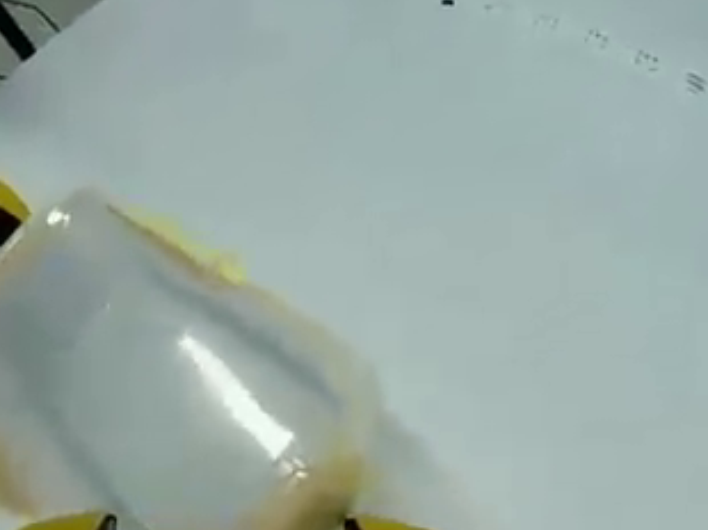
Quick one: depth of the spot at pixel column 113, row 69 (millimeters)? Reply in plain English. The estimated depth of the spot at pixel column 113, row 69 from the camera is 411 mm.
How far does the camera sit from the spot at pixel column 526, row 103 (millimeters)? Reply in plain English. The camera is separated from the spot at pixel column 526, row 103 by 284 mm.
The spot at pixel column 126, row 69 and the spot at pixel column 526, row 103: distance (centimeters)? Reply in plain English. The distance separating the spot at pixel column 126, row 69 and the spot at pixel column 526, row 103 is roughly 35.8 cm.
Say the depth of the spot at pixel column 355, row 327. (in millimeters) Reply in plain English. From where the picture was taken, the spot at pixel column 355, row 327 is about 219 mm away.
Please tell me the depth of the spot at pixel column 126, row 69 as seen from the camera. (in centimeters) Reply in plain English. From the lens, the spot at pixel column 126, row 69 is about 40.3 cm away.
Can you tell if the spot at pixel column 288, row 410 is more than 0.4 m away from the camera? Nope.
